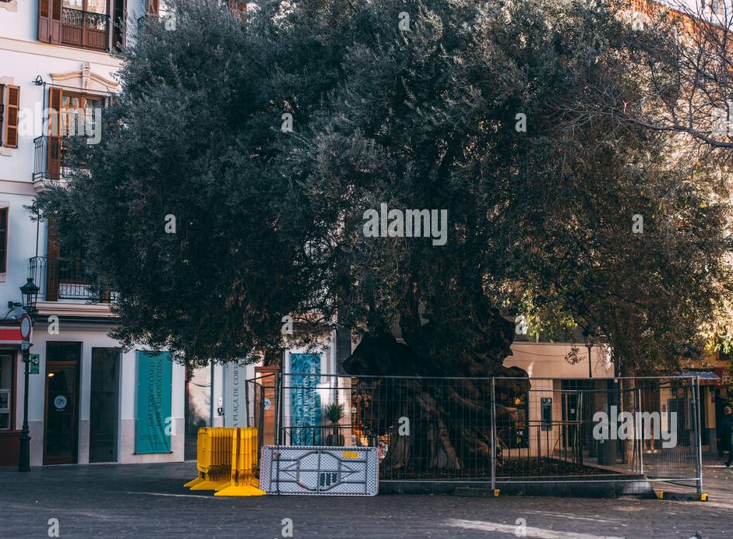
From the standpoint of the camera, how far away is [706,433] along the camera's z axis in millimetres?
41470

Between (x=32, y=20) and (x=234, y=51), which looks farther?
(x=32, y=20)

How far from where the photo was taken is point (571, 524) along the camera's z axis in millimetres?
14359

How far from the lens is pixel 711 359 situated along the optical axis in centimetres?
4175

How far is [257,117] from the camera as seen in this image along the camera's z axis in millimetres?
18545

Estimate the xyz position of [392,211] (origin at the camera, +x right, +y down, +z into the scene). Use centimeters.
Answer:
(41, -91, 1676)

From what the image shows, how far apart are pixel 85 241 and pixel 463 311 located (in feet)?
23.1

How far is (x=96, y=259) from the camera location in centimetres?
1893

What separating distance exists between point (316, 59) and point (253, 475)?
743 cm

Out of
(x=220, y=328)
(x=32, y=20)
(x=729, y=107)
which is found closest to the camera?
(x=729, y=107)

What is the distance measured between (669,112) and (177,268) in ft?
28.7

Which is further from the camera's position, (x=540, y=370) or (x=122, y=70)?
(x=540, y=370)

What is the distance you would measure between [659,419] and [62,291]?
651 inches

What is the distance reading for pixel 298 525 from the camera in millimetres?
13841

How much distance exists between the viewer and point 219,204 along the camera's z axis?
714 inches

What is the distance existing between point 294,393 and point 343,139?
503cm

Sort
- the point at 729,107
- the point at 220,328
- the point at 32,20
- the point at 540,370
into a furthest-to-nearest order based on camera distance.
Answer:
the point at 540,370 → the point at 32,20 → the point at 220,328 → the point at 729,107

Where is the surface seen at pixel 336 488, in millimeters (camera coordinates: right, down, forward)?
(-508, 3683, 17935)

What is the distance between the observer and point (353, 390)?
18632 millimetres

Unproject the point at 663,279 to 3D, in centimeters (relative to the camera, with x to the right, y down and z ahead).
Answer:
(507, 17, 1800)

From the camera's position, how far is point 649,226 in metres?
17.8

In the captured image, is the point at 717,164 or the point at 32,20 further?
the point at 32,20

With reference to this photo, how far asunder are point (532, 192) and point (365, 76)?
10.7 ft
